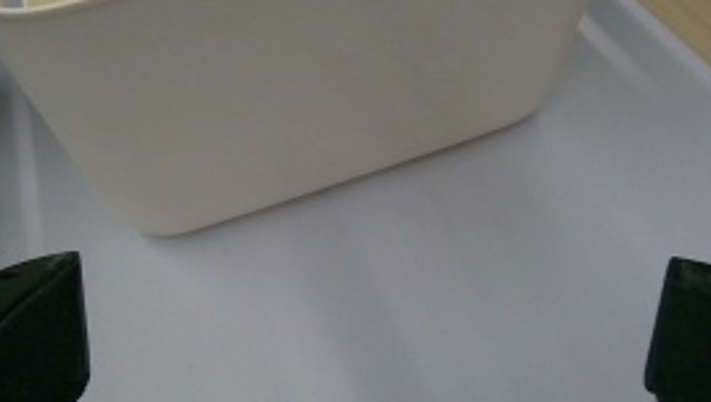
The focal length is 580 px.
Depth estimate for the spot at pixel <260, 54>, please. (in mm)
Depth: 205mm.
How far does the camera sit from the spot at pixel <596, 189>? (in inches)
Roughly 12.1in from the viewpoint.
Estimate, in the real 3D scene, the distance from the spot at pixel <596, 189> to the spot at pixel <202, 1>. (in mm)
approx 223mm
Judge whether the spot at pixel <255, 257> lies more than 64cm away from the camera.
no
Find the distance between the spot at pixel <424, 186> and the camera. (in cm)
I'd say 30.8cm.
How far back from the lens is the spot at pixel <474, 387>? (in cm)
Looks like 24.8cm.
